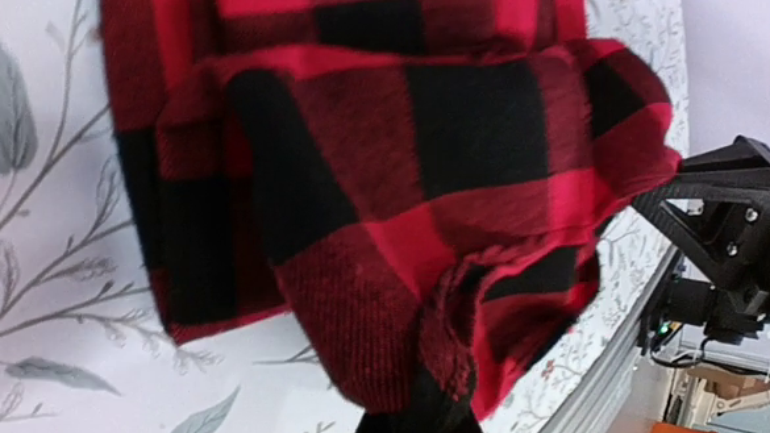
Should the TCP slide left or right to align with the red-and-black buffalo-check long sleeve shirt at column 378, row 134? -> Left.
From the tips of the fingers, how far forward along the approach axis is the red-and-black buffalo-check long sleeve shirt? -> 4.1 cm.
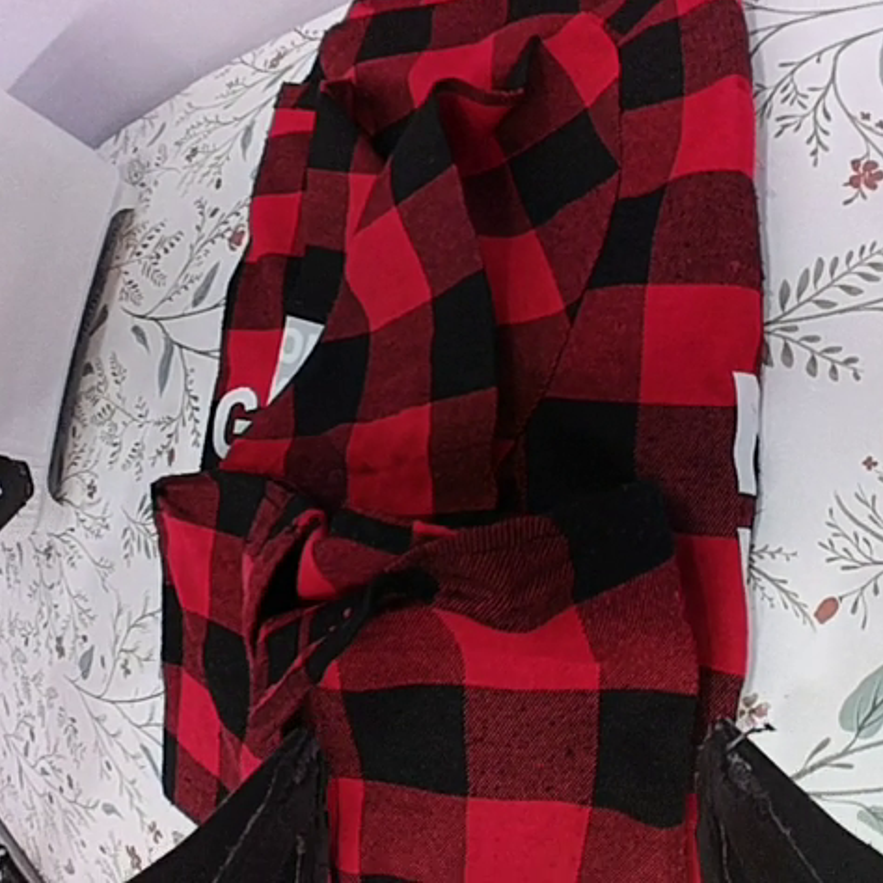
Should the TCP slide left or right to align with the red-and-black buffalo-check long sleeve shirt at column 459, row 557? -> Left.
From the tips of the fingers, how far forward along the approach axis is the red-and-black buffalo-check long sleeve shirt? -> 5.4 cm.
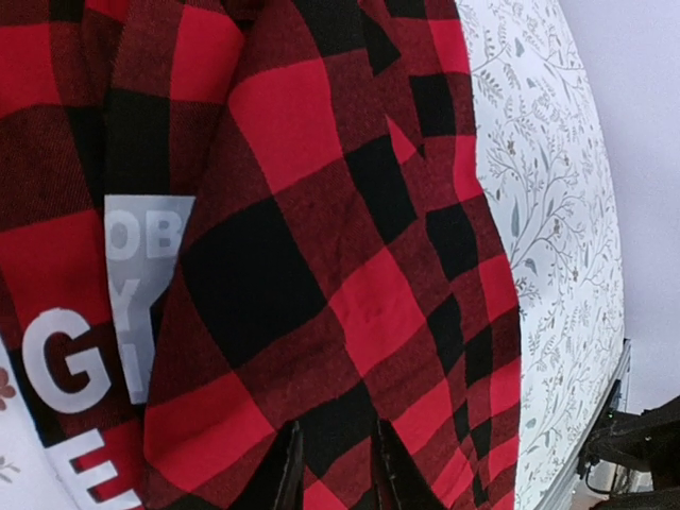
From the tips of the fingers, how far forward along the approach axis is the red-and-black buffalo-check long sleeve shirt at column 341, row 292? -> 4.7 cm.
